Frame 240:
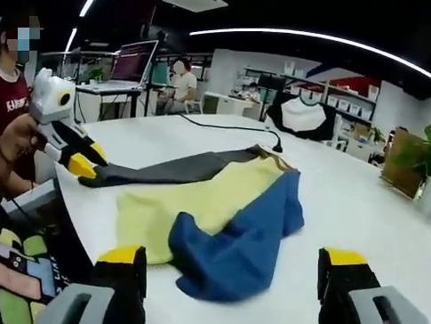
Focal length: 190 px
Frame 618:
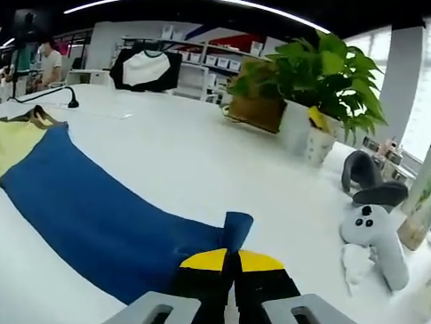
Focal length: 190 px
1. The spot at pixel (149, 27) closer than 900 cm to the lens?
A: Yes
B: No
A
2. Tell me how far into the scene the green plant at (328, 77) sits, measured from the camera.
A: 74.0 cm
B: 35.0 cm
B
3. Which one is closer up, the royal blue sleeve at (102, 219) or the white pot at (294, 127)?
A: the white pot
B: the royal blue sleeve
B
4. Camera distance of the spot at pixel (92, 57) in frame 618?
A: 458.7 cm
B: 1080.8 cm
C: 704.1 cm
A
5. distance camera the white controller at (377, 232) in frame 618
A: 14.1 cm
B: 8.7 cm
A
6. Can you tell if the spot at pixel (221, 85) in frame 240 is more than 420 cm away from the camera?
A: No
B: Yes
B
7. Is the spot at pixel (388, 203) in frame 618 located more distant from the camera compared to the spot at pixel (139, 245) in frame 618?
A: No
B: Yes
B
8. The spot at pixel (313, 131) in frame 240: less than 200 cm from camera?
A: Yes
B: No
A
